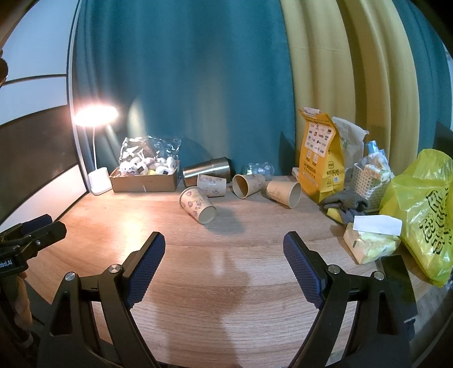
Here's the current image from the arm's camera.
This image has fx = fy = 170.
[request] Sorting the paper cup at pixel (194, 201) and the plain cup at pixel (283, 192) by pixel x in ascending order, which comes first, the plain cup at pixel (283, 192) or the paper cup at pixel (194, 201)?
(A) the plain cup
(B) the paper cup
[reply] B
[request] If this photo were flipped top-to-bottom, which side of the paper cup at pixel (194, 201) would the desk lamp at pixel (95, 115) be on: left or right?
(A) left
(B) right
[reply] A
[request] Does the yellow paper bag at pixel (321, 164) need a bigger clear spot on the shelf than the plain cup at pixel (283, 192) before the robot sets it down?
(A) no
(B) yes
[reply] B
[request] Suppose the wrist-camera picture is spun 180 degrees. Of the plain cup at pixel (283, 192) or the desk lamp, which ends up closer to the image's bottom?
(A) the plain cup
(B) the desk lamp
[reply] B
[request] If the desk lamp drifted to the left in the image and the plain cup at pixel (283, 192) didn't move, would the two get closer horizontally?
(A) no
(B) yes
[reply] A
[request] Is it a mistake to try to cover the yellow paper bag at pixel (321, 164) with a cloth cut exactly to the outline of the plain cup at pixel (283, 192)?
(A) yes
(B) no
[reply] A
